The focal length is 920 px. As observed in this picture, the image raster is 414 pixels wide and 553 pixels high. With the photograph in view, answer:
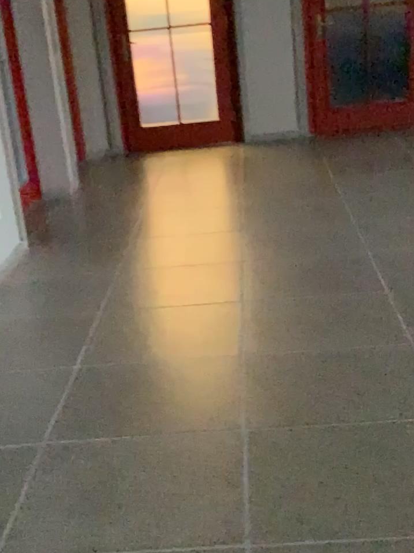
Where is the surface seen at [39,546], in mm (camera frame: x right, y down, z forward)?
(-465, 750, 2538)

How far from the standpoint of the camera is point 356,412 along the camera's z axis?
3.15 metres

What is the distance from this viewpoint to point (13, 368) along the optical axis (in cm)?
382

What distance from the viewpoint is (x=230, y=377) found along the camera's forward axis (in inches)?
139

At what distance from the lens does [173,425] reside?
3.19 metres

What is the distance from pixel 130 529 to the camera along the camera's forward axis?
102 inches

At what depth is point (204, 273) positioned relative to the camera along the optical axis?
481 cm

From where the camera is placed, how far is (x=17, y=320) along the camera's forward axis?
4383mm

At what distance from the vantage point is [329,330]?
12.8 feet

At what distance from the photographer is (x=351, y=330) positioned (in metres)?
3.88
